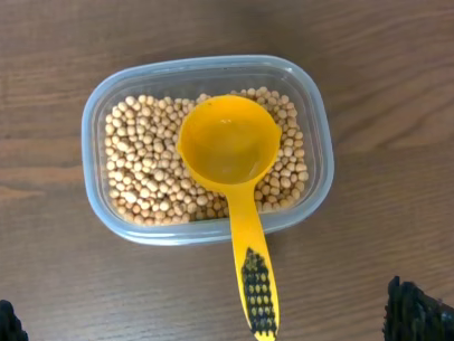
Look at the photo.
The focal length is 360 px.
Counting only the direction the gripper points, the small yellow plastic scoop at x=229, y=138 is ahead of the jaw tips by 175 millimeters.
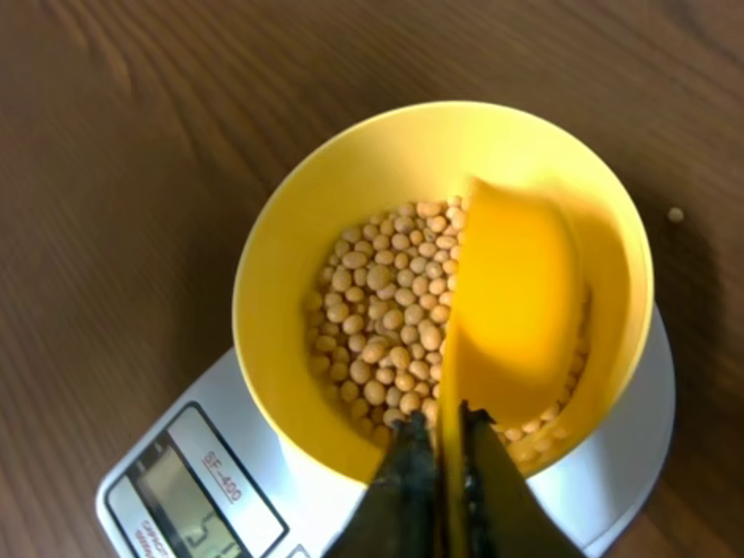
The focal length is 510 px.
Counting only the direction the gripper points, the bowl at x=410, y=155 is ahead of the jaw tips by 106 millimeters.
